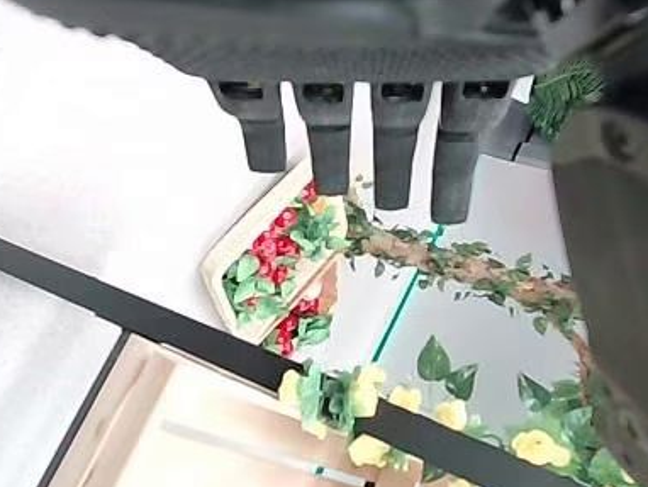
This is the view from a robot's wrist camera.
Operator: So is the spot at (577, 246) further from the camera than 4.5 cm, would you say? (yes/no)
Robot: yes
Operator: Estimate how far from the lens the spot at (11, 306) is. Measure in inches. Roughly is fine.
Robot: The spot at (11, 306) is at a depth of 26 in.
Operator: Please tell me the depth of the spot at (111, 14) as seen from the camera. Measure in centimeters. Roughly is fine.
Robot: The spot at (111, 14) sits 6 cm from the camera.
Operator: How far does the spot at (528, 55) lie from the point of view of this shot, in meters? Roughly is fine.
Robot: From the viewpoint of this photo, the spot at (528, 55) is 0.07 m away.
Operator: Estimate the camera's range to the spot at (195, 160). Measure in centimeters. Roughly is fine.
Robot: The spot at (195, 160) has a depth from the camera of 90 cm.
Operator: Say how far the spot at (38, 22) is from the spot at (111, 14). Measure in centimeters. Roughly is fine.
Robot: Going straight from the spot at (38, 22) to the spot at (111, 14) covers 65 cm.
